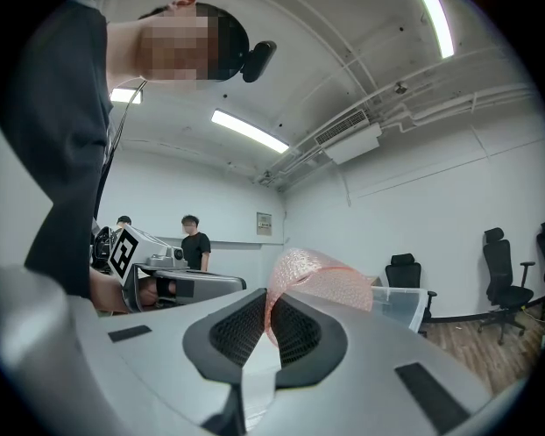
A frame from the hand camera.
Work out how far pixel column 378, row 210 is from the camera's viewpoint. Give it in m. 1.95 metres
If I drew a straight line from pixel column 378, row 210 to pixel column 223, row 225, how long would it be? Give it in m. 2.99 metres
Am I right that pixel column 357, row 247 is closer to the camera than pixel column 382, row 265, or not? no
what's the gap in depth from pixel column 223, row 225 to pixel column 287, row 221
Give it in m. 0.94 metres
depth of pixel column 350, row 232
Give it in m. 2.29 metres
Less than 1 metre between the lens and pixel column 176, row 242? no
Checking: how far is pixel column 287, row 221 from pixel column 357, row 247? Give it in m. 1.94 metres
